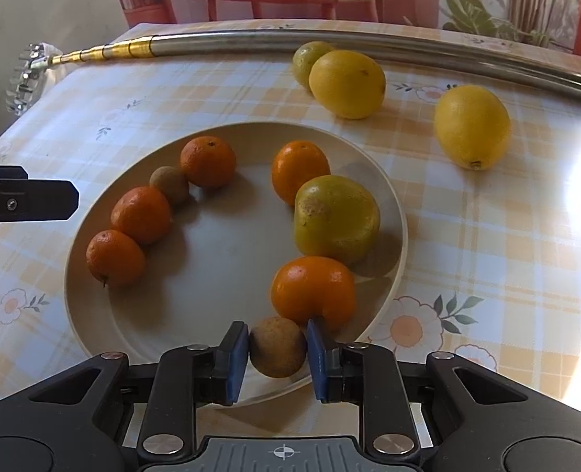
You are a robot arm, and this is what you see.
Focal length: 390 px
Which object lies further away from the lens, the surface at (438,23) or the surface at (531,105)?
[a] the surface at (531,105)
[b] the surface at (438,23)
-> [b] the surface at (438,23)
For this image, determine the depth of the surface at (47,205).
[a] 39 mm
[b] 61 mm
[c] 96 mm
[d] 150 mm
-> [d] 150 mm
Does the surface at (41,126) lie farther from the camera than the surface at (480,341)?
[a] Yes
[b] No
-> [a] Yes
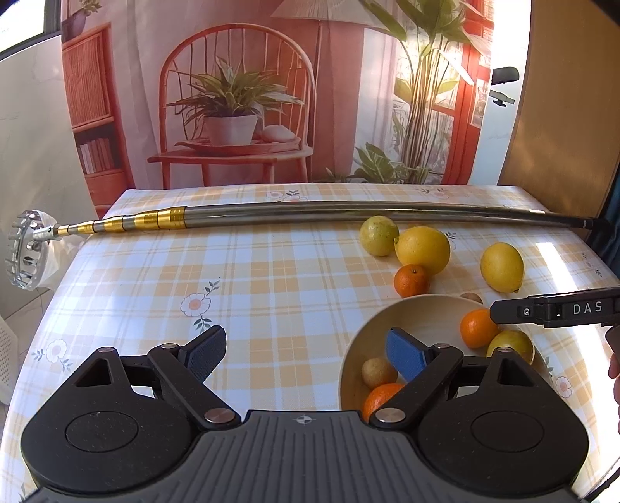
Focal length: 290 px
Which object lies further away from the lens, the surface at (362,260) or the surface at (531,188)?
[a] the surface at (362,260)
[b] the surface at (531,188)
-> [b] the surface at (531,188)
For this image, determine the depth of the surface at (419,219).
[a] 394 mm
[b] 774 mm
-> [a] 394 mm
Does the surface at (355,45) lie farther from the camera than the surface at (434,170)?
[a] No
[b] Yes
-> [a] No
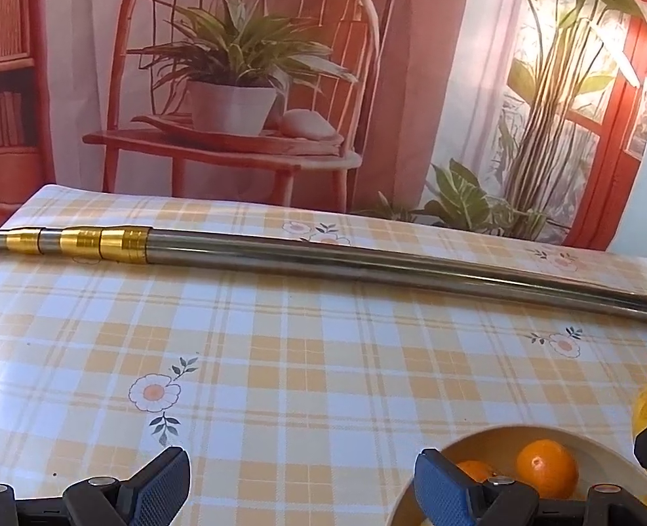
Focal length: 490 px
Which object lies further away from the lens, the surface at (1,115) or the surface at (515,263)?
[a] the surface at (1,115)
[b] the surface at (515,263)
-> [a] the surface at (1,115)
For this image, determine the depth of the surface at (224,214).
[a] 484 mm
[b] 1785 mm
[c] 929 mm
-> [a] 484 mm
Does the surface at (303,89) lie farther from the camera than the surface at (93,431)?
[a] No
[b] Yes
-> [b] Yes
